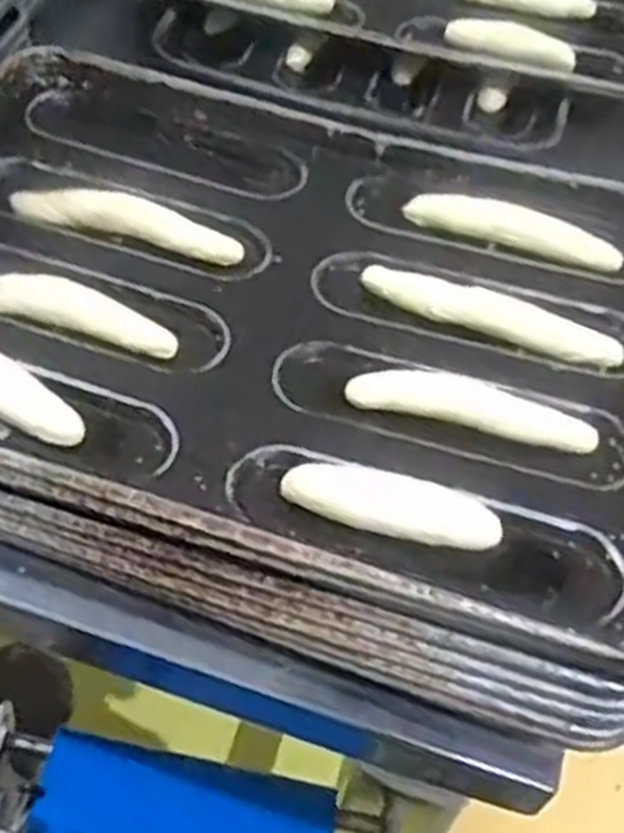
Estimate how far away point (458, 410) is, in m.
0.590
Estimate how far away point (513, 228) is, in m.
0.689
